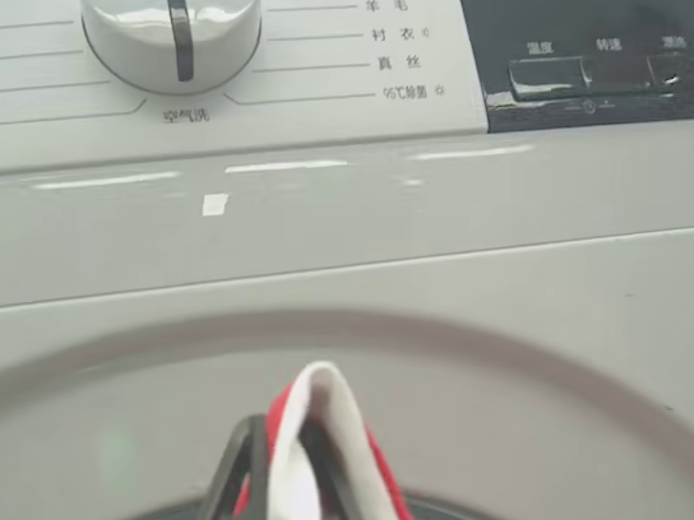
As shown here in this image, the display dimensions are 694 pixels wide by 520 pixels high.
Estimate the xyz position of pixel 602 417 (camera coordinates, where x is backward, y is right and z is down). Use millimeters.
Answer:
(-206, 81, 51)

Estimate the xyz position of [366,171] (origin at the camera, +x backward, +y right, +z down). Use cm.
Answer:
(-18.9, 0.6, -2.6)

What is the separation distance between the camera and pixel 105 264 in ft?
0.551

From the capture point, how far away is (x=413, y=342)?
19.1 cm

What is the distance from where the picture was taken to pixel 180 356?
175 millimetres

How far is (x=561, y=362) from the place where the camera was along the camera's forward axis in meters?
0.198

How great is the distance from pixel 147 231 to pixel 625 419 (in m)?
0.160

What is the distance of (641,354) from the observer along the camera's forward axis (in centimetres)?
20.5

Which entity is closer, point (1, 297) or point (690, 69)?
point (1, 297)

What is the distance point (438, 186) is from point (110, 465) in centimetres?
12.7

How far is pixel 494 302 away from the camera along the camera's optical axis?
0.635 ft

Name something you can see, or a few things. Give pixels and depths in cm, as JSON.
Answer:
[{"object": "control panel", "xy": [9, 42], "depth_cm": 16.9}]

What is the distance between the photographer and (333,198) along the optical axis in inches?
7.29

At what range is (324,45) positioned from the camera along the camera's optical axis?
191 millimetres

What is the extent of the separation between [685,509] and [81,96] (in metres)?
0.232

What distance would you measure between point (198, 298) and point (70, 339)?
0.037 meters
